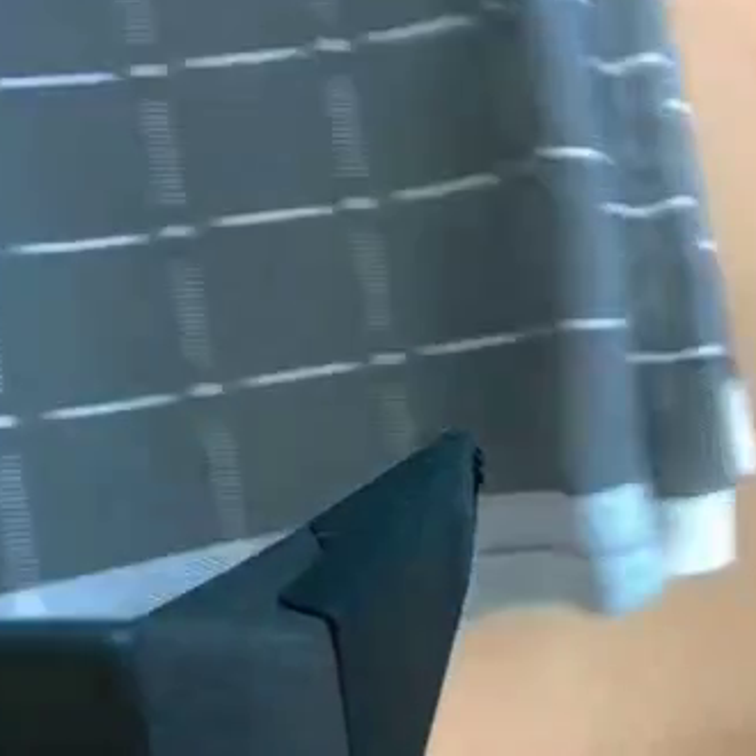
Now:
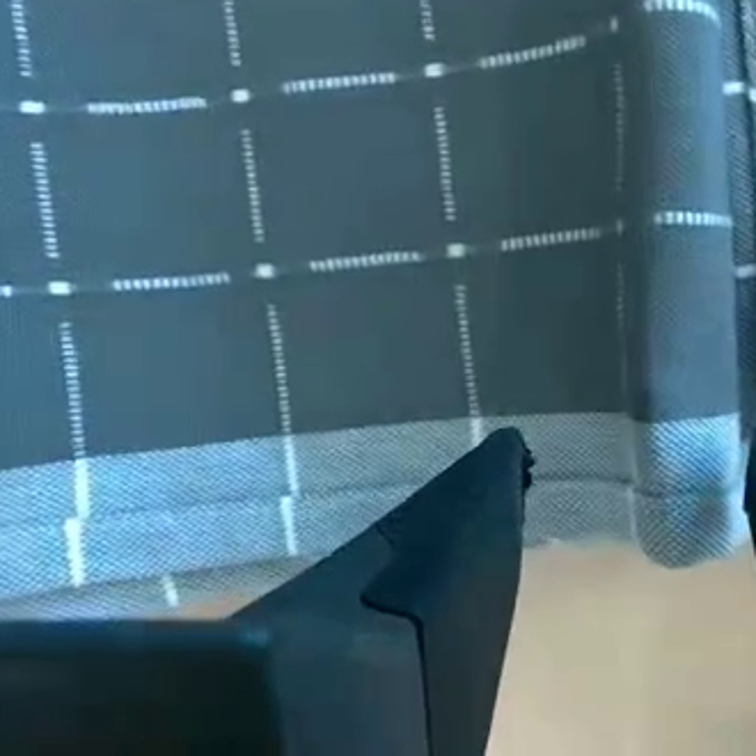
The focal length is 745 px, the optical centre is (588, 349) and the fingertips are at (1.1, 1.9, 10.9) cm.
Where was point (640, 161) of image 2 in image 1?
[544, 272]
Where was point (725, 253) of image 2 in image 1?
[623, 346]
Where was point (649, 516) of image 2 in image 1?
[582, 576]
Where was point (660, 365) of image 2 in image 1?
[582, 444]
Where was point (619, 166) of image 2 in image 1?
[533, 279]
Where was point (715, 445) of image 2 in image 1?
[634, 509]
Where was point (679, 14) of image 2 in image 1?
[574, 160]
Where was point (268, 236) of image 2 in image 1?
[204, 357]
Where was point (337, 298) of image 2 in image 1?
[276, 409]
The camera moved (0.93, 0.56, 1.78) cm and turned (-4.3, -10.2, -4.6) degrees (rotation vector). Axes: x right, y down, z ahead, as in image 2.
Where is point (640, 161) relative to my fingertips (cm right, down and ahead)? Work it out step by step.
In image 1: (544, 272)
Lens distortion: small
With the camera's turn undone = (544, 272) rotated by (4.3, 10.2, 4.6) degrees = (686, 216)
Parallax in y = 216 - 161 = 55 px
Pixels from centre = 216 - 349 = -133 px
Depth = (focal length × move down - pixels from centre × move ahead) / parallax = (745 × 0.56 - (-133) × 1.78) / 55 = (417.2 - (-236.74)) / 55 = 653.94 / 55 = 11.9 cm
Right of the camera = (x - centre x) × depth / focal length = (640 - 588) × 11.9 / 745 = 0.8 cm
Down from the camera = (y - centre y) × depth / focal length = (161 - 349) × 11.9 / 745 = -3.0 cm
From the fingertips = (right, down, depth) - fingertips = (0.8, -3.0, 11.9) - (1.1, 1.9, 10.9) = (-0.3, -4.9, 1.0) cm
Between the fingers? no
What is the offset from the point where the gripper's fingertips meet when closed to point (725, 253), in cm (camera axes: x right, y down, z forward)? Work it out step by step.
In image 1: (623, 346)
Lens distortion: small
With the camera's turn undone = (623, 346) rotated by (4.3, 10.2, 4.6) degrees = (761, 297)
Parallax in y = 297 - 253 = 44 px
Pixels from centre = 297 - 349 = -52 px
Depth = (focal length × move down - pixels from centre × move ahead) / parallax = (745 × 0.56 - (-52) × 1.78) / 44 = (417.2 - (-92.56)) / 44 = 509.76 / 44 = 11.6 cm
Right of the camera = (x - centre x) × depth / focal length = (725 - 588) × 11.6 / 745 = 2.1 cm
Down from the camera = (y - centre y) × depth / focal length = (253 - 349) × 11.6 / 745 = -1.5 cm
From the fingertips = (right, down, depth) - fingertips = (2.1, -1.5, 11.6) - (1.1, 1.9, 10.9) = (1.0, -3.4, 0.7) cm
Between the fingers? no
